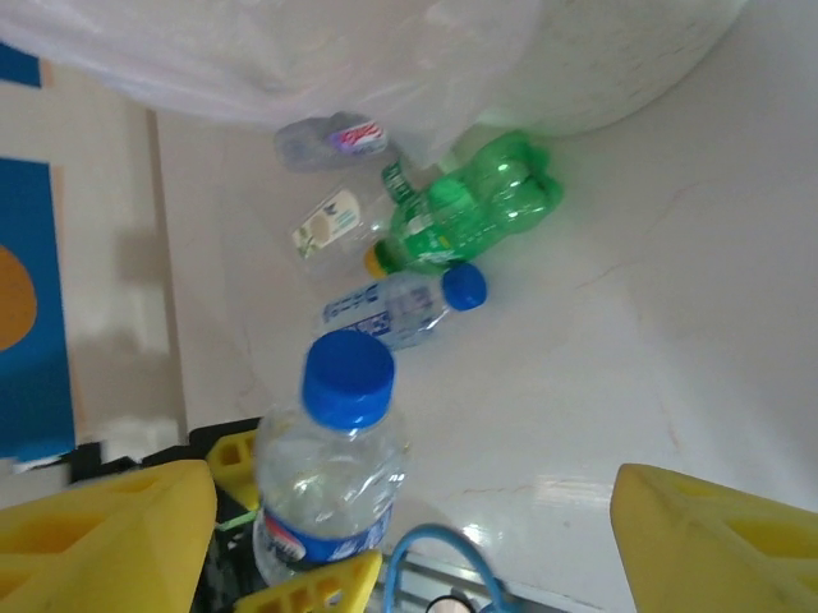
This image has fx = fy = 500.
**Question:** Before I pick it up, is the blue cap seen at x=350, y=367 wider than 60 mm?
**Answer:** no

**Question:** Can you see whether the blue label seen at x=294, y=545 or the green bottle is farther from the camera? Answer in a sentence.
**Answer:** Of the blue label seen at x=294, y=545 and the green bottle, the one farther from the camera is the green bottle.

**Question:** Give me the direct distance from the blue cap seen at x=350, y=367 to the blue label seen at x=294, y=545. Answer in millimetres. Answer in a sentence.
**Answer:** The distance separating the blue cap seen at x=350, y=367 and the blue label seen at x=294, y=545 is roughly 87 mm.

